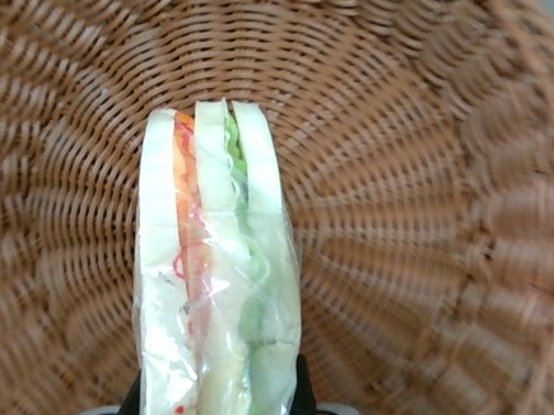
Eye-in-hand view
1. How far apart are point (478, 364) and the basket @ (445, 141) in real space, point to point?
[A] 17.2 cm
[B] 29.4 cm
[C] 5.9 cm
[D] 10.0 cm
[D] 10.0 cm
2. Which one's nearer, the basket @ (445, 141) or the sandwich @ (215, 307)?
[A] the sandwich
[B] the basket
[A] the sandwich
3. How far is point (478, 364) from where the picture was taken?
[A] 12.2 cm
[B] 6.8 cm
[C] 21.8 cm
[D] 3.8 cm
[C] 21.8 cm
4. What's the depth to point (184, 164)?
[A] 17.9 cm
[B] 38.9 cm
[A] 17.9 cm
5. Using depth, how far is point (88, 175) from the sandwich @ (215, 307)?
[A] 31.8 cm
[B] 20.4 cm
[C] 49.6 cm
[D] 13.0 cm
[D] 13.0 cm
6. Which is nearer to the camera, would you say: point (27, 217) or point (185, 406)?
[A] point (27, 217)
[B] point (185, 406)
[B] point (185, 406)
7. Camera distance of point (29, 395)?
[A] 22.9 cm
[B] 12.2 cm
[A] 22.9 cm
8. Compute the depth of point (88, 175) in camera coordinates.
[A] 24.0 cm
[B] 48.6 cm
[A] 24.0 cm
